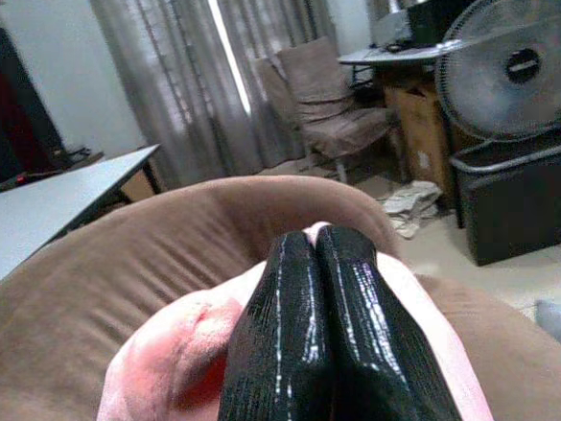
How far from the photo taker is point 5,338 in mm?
464

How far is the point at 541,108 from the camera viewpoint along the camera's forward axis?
124.1 centimetres

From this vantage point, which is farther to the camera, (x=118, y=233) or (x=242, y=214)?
(x=242, y=214)

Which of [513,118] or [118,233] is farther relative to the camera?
[513,118]

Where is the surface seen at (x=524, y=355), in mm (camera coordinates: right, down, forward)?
(359, 214, 582)

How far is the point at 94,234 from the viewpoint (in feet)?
2.12

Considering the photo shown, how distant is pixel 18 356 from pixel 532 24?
4.793 ft

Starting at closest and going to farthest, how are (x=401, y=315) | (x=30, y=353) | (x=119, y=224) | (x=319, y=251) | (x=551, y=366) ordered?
(x=401, y=315) < (x=319, y=251) < (x=30, y=353) < (x=551, y=366) < (x=119, y=224)

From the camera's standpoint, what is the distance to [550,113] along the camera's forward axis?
1.25 metres

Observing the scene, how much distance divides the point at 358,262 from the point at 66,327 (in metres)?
0.54

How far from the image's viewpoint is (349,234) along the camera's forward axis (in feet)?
0.29

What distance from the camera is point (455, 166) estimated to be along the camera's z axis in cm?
137.8

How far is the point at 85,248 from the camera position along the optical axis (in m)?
0.61

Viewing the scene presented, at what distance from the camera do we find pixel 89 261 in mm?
595

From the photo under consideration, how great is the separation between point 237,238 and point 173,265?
0.14 m

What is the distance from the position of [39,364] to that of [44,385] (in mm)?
27

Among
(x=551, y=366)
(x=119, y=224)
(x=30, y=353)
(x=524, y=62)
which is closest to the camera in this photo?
(x=30, y=353)

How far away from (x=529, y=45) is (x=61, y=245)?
134.8 centimetres

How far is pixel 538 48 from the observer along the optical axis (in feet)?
3.89

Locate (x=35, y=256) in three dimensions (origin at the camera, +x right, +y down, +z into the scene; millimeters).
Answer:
(-379, 71, 607)

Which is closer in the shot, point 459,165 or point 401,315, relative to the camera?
point 401,315

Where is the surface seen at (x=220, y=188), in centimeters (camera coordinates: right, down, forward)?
(-12.4, -4.4, 79.8)

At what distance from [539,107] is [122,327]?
4.377 ft
